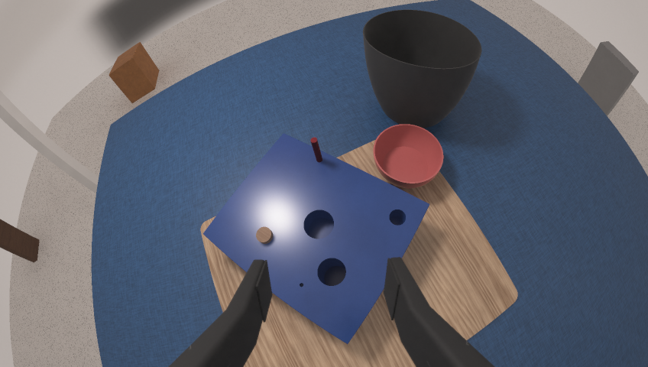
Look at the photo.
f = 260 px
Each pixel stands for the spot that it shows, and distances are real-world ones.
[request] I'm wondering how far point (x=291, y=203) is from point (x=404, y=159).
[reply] 16.7 cm.
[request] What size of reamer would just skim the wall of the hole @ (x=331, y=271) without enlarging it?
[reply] 2.8 cm.
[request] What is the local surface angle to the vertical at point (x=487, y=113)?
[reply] 90 degrees.
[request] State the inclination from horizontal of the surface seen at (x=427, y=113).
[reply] 77 degrees.
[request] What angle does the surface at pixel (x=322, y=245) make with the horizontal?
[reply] 0 degrees.
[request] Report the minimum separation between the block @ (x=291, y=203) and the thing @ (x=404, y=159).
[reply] 1.4 cm.
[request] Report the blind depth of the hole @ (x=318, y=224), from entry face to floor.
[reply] 2.6 cm.
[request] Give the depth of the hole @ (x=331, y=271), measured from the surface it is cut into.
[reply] 4.8 cm.
